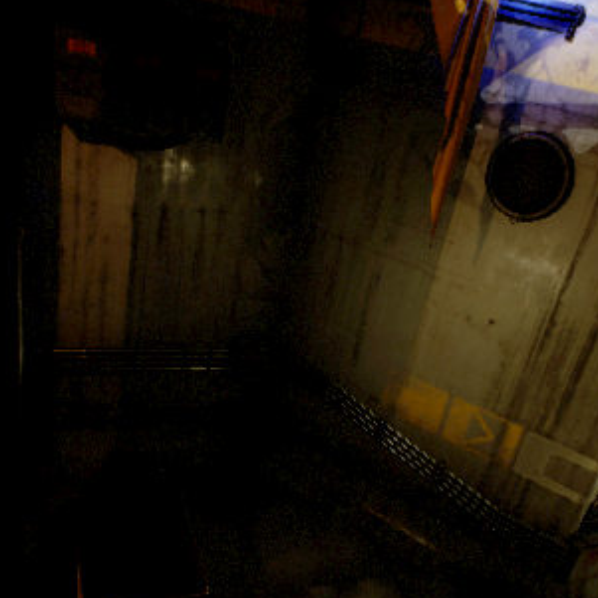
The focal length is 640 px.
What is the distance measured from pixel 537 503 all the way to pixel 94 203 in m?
5.77

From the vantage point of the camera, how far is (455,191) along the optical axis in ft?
21.6

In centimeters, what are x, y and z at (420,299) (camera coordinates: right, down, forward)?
(137, 3, 703)

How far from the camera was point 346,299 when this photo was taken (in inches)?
299

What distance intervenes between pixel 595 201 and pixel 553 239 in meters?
0.50

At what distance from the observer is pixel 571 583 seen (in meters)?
6.62

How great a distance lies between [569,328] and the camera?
6.16m

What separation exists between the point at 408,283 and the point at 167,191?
281 cm

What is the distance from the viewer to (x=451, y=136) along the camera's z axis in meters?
5.55

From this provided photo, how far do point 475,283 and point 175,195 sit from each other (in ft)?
11.1

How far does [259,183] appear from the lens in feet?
24.5

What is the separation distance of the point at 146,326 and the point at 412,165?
3594mm

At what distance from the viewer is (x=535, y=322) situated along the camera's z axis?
20.8 ft

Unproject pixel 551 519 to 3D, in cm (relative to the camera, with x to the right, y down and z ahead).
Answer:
(279, 244, 664)

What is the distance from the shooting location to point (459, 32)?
5.30 metres

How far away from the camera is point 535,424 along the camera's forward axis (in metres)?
6.54

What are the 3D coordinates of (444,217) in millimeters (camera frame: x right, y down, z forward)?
(1543, -828, 6693)
